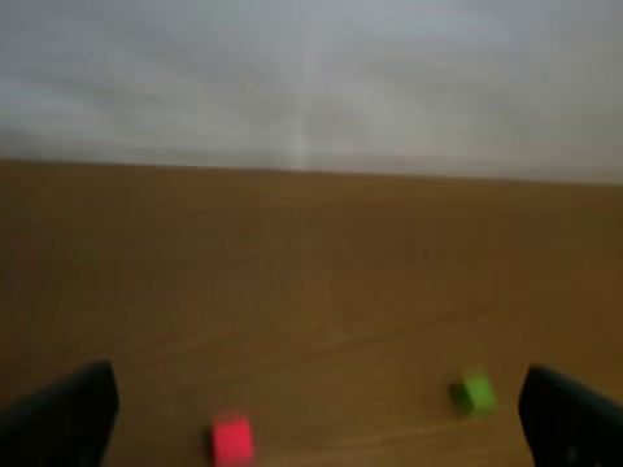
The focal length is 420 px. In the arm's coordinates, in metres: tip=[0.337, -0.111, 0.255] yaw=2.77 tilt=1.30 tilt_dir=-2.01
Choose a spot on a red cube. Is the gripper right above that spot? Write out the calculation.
Red cube: pixel (231, 439)
Spot straight below the gripper: below the picture
Gap right in the picture: about -0.005 m
Gap up in the picture: about 0.075 m
Picture right, in the arm's axes = (cos(yaw), sin(yaw)) = (cos(2.77), sin(2.77)) = (-0.932, 0.363)
Picture up, in the arm's axes = (-sin(yaw), cos(yaw)) = (-0.363, -0.932)
Move = gap right * picture right + gap up * picture up = -0.005 * (-0.932, 0.363) + 0.075 * (-0.363, -0.932) = (-0.023, -0.072) m
Goal = tip + move = (0.337, -0.111) + (-0.023, -0.072) = (0.314, -0.183) m
Distance to move = sqrt((-0.023)^2 + (-0.072)^2) = 0.076 m
Lined up (within 0.02 m)? 0.076 >= 0.02, so no
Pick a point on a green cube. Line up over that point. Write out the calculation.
Green cube: pixel (473, 392)
Spot straight below the gripper: below the picture
Gap right in the picture: about 0.207 m
Gap up in the picture: about 0.144 m
Picture right, in the arm's axes = (cos(yaw), sin(yaw)) = (cos(2.77), sin(2.77)) = (-0.932, 0.363)
Picture up, in the arm's axes = (-sin(yaw), cos(yaw)) = (-0.363, -0.932)
Move = gap right * picture right + gap up * picture up = 0.207 * (-0.932, 0.363) + 0.144 * (-0.363, -0.932) = (-0.245, -0.059) m
Goal = tip + move = (0.337, -0.111) + (-0.245, -0.059) = (0.092, -0.170) m
Distance to move = sqrt((-0.245)^2 + (-0.059)^2) = 0.252 m
Already lined up (within 0.02 m)? 0.252 >= 0.02, so no
